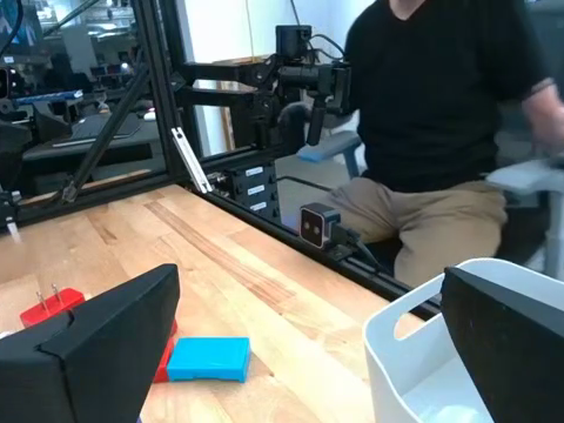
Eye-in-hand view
**Estimate depth: the point at (1, 136). In centimeters, please.**
Roughly 47.5 cm.

**Please report the distance between the lens and the point at (87, 323). In centimeters, please.**
Roughly 6.7 cm.

**how much further back is the point at (138, 259) compared to the point at (226, 349)
In centimeters, please.**
Roughly 19.1 cm.

**how far away is the point at (233, 247) from the camera in this shot
In centimeters, please.**
Roughly 52.1 cm.

**How far apart, point to point, are the point at (87, 323) and the point at (512, 395)? In centimeters, please.**
Roughly 8.5 cm.

**Say how far the point at (1, 136) is from the point at (213, 267). In centimeters, please.**
Roughly 32.0 cm.

**Can you see whether the point at (512, 395) or the point at (213, 267) is farther from the camera?**
The point at (213, 267).

